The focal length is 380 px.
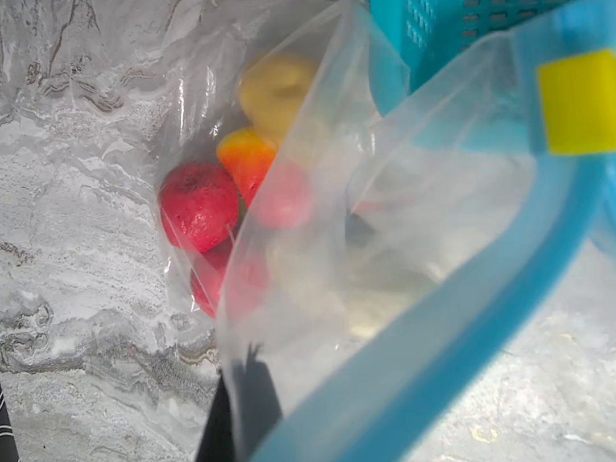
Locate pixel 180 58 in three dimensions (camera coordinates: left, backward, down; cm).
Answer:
(10.8, -29.4, -13.6)

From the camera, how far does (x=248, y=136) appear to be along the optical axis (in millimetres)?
254

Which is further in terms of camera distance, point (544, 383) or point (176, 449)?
point (176, 449)

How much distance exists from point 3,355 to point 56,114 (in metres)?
0.263

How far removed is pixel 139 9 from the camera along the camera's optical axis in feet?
0.959

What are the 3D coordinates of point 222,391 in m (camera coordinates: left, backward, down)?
(0.019, -0.086, 0.032)

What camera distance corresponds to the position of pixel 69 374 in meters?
0.385

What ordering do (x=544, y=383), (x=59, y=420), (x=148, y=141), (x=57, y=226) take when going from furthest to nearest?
(x=59, y=420) → (x=57, y=226) → (x=148, y=141) → (x=544, y=383)

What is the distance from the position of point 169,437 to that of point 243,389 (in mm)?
336

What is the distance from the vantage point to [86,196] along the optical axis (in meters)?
0.340

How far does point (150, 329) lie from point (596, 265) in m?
0.335

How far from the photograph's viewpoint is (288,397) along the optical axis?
0.179 meters

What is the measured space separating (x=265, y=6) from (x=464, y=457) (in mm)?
333

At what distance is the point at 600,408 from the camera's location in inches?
11.09

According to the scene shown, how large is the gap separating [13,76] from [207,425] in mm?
422

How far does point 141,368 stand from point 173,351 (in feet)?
0.133

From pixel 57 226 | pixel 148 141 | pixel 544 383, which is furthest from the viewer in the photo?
pixel 57 226

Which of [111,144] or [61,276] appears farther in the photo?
[61,276]

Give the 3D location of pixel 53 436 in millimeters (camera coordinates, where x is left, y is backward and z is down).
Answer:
(272, -404, 202)

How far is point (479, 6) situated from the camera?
0.243m

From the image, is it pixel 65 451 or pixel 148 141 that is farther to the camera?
pixel 65 451

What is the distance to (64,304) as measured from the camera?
370mm

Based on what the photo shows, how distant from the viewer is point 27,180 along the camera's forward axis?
0.354m
